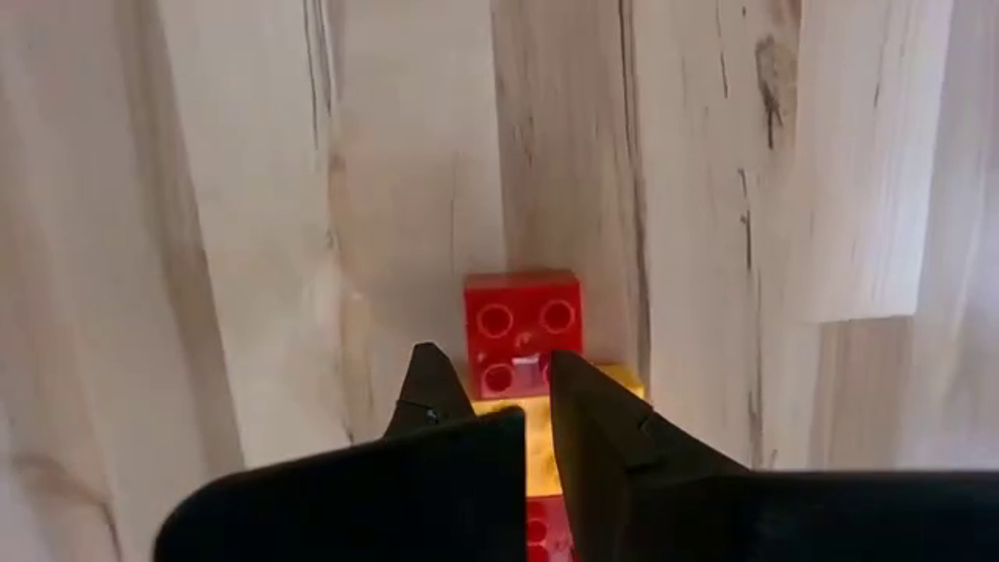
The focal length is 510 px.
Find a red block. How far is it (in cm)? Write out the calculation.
Pixel: (522, 305)
Endpoints: (467, 337), (581, 332)
Span in the image = √((581 − 467)² + (337 − 332)²) = 114 px
True span ≈ 3.1 cm
Distance from the camera = focal length × true span / span in the image = 510 × 3.1 / 114 = 13.9 cm
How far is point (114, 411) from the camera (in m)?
0.156
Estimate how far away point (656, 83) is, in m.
0.144
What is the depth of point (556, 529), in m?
0.150
